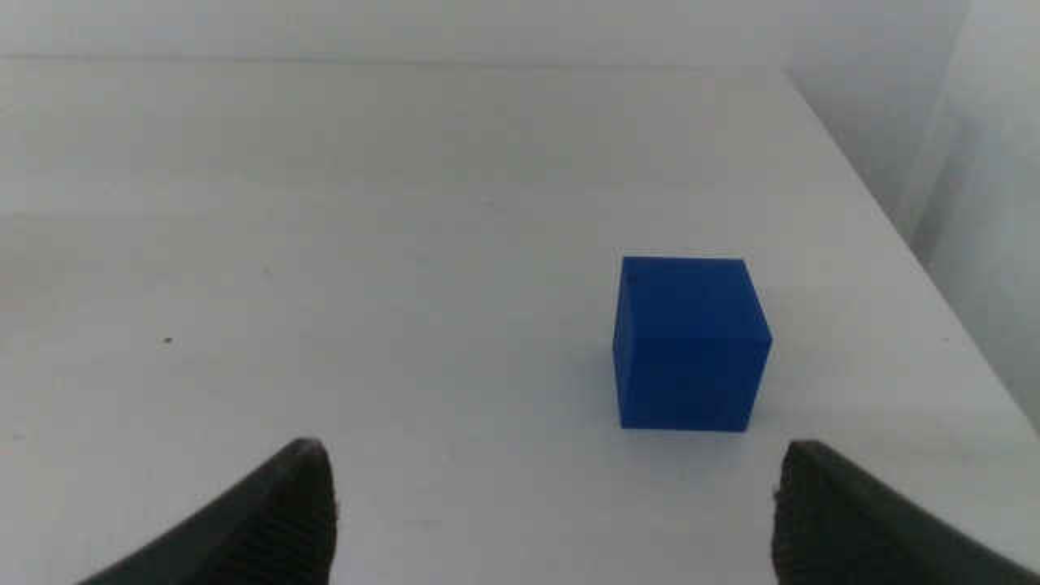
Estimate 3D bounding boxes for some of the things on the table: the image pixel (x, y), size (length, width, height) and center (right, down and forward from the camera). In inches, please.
blue cube: [693, 337]; [2.1, 1.8, 2.2]; [2.6, 0.9, 12.0] in

